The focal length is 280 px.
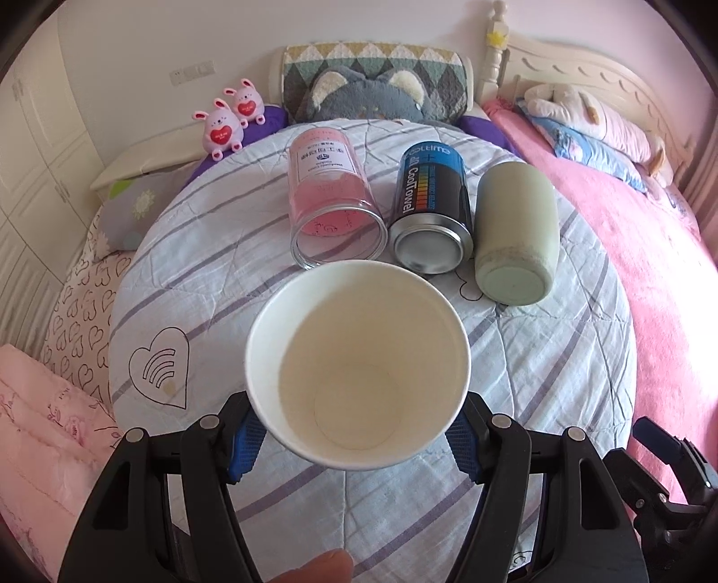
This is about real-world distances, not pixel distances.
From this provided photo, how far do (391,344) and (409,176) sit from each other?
5.65 inches

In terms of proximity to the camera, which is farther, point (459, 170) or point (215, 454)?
point (459, 170)

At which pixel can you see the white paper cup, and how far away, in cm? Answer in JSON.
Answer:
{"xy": [357, 363], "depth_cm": 13.1}

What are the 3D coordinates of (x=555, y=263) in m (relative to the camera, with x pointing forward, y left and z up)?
(0.158, -0.145, 0.023)

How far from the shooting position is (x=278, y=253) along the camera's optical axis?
0.221 metres

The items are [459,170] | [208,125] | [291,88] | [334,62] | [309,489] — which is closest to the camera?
[309,489]

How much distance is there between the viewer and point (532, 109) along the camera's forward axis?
69.2 centimetres

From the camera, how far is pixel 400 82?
67.2 centimetres

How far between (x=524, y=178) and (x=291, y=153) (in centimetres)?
20.4

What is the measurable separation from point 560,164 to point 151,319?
101.8 cm

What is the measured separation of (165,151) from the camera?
0.903 meters

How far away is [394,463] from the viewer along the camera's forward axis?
65 millimetres

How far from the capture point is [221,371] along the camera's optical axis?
0.166 meters

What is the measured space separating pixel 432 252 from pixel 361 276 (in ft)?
0.335

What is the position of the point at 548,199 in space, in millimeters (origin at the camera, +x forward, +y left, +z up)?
(171, -156, 76)

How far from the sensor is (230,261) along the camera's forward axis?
218mm

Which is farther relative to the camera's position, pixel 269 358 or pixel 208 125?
pixel 208 125

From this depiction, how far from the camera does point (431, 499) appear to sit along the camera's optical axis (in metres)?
0.122
